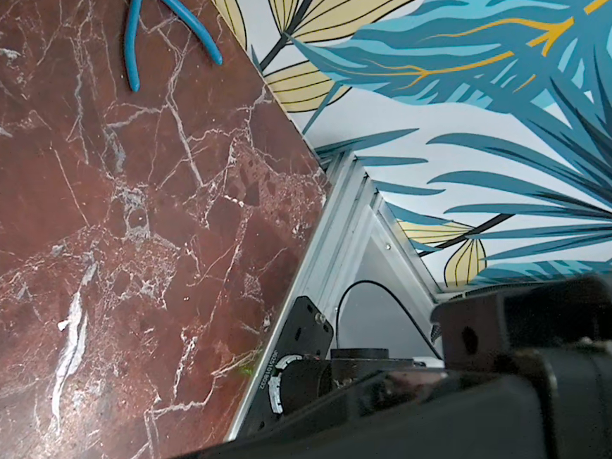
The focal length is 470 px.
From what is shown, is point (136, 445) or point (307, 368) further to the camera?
point (307, 368)

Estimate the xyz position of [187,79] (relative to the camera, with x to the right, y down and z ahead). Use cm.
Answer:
(-11.9, -13.8, 47.4)

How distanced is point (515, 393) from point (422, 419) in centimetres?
1.7

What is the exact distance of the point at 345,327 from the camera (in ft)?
2.034

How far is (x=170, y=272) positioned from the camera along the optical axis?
1.369 feet

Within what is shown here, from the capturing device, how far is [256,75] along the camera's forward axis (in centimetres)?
56.1

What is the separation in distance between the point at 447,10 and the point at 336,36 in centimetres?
11.1

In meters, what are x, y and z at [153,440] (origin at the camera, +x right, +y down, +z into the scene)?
(-0.128, 0.170, 0.372)

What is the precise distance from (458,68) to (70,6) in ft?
1.294

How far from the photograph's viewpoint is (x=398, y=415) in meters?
0.098

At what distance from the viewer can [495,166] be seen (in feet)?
2.130

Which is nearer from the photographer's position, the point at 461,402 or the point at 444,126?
the point at 461,402

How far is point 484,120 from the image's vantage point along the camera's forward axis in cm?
61.0

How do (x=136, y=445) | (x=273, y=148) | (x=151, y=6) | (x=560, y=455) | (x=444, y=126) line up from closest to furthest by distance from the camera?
(x=560, y=455) → (x=136, y=445) → (x=151, y=6) → (x=273, y=148) → (x=444, y=126)

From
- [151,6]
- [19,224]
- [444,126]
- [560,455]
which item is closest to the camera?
[560,455]

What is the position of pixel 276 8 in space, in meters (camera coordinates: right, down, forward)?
(-0.041, -0.231, 0.582)

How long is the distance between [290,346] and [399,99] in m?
0.299

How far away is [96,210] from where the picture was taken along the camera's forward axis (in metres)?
0.367

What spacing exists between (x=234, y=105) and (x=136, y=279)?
0.221m

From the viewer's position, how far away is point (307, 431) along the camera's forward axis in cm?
12.8

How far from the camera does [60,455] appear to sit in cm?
30.5

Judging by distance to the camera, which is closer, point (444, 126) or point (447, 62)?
point (447, 62)

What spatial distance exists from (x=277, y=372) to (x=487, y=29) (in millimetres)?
372
